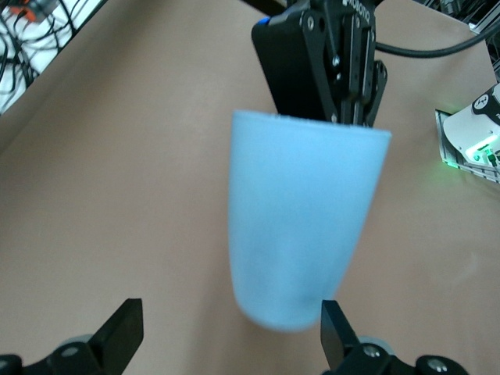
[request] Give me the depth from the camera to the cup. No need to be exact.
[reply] 0.15 metres
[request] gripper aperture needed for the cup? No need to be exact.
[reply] 0.08 metres
